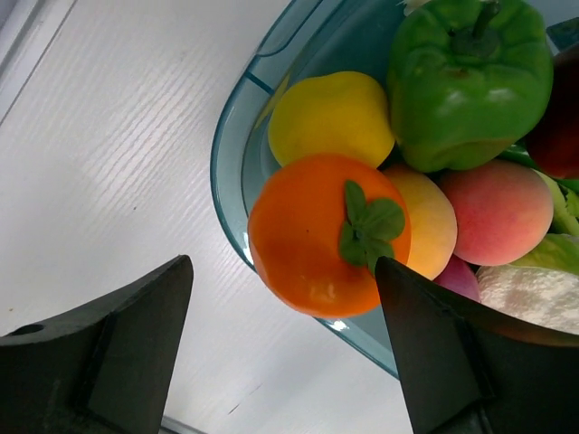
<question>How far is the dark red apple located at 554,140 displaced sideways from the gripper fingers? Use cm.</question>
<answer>right by 14.2</answer>
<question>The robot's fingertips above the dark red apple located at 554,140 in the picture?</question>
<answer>no</answer>
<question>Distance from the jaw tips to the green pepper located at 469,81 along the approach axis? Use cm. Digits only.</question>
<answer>6.3</answer>
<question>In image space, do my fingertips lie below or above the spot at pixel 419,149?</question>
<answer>below</answer>
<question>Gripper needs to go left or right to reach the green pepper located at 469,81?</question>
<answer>right</answer>
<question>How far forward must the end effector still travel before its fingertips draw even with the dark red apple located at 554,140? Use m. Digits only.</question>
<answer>0.072</answer>
